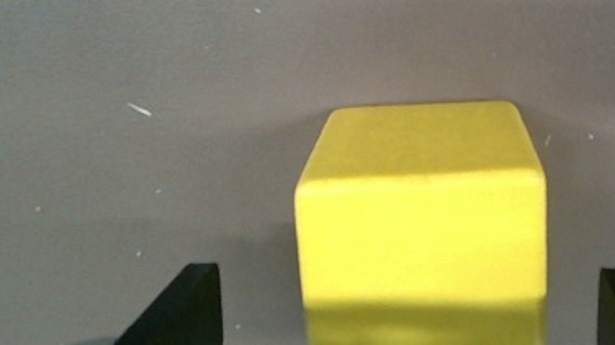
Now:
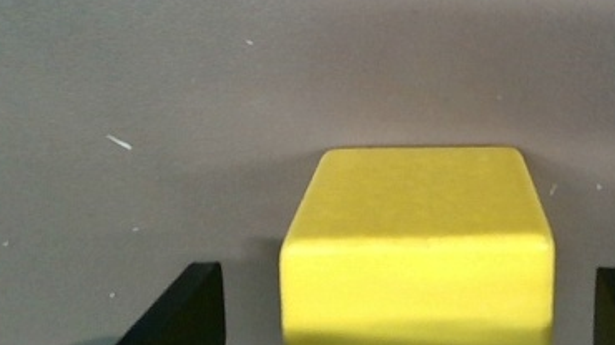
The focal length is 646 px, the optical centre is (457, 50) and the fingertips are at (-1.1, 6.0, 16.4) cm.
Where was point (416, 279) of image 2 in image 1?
[420, 213]
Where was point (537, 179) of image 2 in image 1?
[531, 129]
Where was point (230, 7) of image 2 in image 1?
out of view
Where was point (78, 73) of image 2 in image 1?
[99, 46]
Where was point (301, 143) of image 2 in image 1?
[310, 103]
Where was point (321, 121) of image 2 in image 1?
[328, 83]
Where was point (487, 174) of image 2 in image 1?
[484, 123]
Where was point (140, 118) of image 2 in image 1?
[158, 86]
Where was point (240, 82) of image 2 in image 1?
[250, 48]
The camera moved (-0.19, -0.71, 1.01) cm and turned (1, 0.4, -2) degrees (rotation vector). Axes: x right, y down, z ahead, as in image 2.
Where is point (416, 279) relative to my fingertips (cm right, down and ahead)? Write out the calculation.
In image 1: (420, 213)
Lens distortion: small
Without the rotation = (420, 213) rotated by (-1, -0.4, 2) degrees = (409, 224)
Shift in y = 224 - 279 = -55 px
Pixels from centre = 224 - 50 = 174 px
Depth = (focal length × move down - pixels from centre × move ahead) / shift = (646 × (-0.71) - 174 × 1.01) / (-55) = (-458.66 - 175.74) / (-55) = -634.4 / (-55) = 11.5 cm
Right of the camera = (x - centre x) × depth / focal length = (416 - 457) × 11.5 / 646 = -0.7 cm
Down from the camera = (y - centre y) × depth / focal length = (279 - 50) × 11.5 / 646 = 4.1 cm
Offset = (right, down, depth) - fingertips = (-0.7, 4.1, 11.5) - (-1.1, 6.0, 16.4) = (0.4, -1.9, -4.9) cm
Would the fingertips close on that exact spot? no
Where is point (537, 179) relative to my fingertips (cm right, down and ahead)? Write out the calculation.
In image 1: (531, 129)
Lens distortion: small
Without the rotation = (531, 129) rotated by (-1, -0.4, 2) degrees = (524, 143)
Shift in y = 143 - 179 = -36 px
Pixels from centre = 143 - 50 = 93 px
Depth = (focal length × move down - pixels from centre × move ahead) / shift = (646 × (-0.71) - 93 × 1.01) / (-36) = (-458.66 - 93.93) / (-36) = -552.59 / (-36) = 15.3 cm
Right of the camera = (x - centre x) × depth / focal length = (537 - 457) × 15.3 / 646 = 1.9 cm
Down from the camera = (y - centre y) × depth / focal length = (179 - 50) × 15.3 / 646 = 3.1 cm
Offset = (right, down, depth) - fingertips = (1.9, 3.1, 15.3) - (-1.1, 6.0, 16.4) = (3.0, -2.9, -1.1) cm
Would the fingertips close on that exact spot? no
